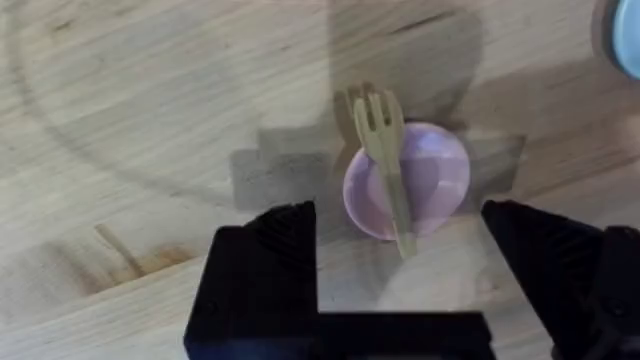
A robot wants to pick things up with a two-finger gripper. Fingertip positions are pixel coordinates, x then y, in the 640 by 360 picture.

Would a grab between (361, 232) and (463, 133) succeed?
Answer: Yes

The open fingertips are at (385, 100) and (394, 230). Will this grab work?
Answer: No

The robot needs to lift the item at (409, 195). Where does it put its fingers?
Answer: [[337, 211], [459, 127]]

